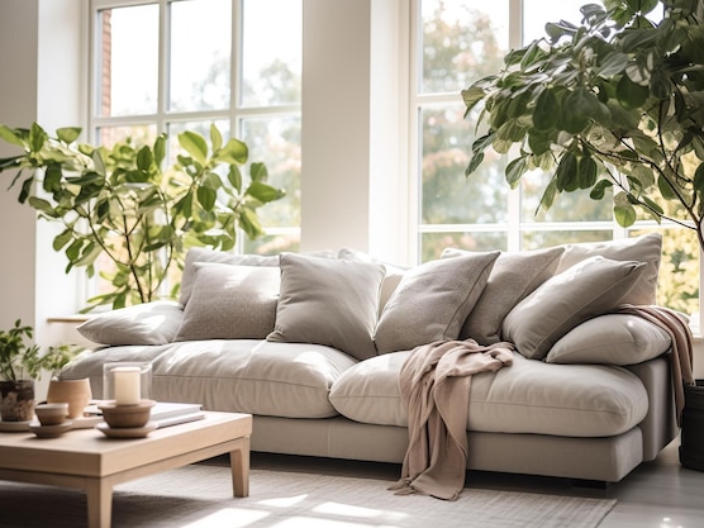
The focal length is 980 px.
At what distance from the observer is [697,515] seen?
3.13 metres

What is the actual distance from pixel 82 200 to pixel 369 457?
2.53 meters

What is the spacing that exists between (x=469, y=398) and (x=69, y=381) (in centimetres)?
141

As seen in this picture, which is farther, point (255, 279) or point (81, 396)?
point (255, 279)

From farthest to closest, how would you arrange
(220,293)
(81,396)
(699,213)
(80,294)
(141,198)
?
(80,294) → (141,198) → (220,293) → (699,213) → (81,396)

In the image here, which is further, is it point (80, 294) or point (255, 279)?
point (80, 294)

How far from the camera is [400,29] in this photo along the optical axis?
5778mm

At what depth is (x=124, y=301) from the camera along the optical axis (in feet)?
19.0

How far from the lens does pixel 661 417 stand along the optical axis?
392cm

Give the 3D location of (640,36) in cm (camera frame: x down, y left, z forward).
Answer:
(-80, -101, 345)

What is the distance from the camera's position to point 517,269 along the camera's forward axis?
14.2 ft

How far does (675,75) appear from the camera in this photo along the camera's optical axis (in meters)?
3.62

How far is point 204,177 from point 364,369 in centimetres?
213

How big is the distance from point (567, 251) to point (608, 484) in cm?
124

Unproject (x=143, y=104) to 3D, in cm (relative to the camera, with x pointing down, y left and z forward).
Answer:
(-106, 138, 653)

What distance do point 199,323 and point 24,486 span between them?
49.5 inches

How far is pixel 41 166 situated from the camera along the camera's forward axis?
5611 mm

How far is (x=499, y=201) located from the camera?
553cm

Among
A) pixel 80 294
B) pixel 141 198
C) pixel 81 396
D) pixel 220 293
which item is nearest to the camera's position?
pixel 81 396

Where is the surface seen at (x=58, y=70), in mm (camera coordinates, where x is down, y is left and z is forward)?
(-1275, 1929, 6495)

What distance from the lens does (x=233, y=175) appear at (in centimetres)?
560

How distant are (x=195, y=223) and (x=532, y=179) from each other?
1.94 meters

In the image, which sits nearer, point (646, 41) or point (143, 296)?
point (646, 41)
